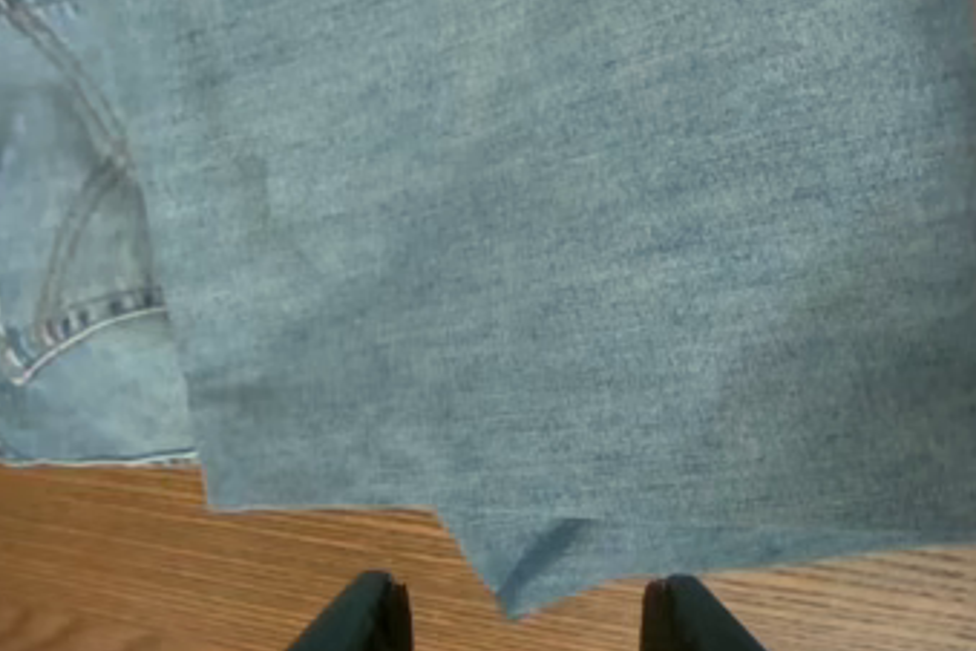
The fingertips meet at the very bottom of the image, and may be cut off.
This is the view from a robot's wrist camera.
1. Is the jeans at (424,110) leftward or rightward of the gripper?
left
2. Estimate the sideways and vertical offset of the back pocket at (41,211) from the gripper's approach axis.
left 171 millimeters, down 42 millimeters
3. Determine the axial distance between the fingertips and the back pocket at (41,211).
235 millimeters
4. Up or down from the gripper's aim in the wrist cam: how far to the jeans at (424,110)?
up 7 millimeters
